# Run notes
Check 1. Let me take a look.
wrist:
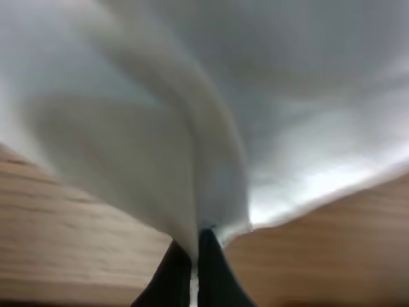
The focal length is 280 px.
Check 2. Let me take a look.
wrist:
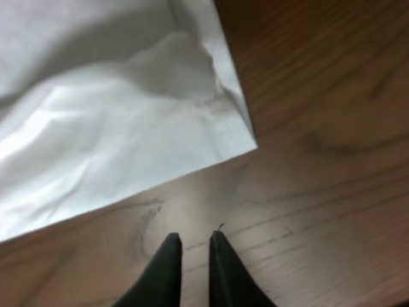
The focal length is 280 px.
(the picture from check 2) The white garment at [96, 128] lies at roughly 0.199 metres from the camera.
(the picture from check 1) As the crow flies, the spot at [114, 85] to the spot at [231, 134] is 0.041 metres.
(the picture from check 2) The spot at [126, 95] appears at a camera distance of 0.193 metres.
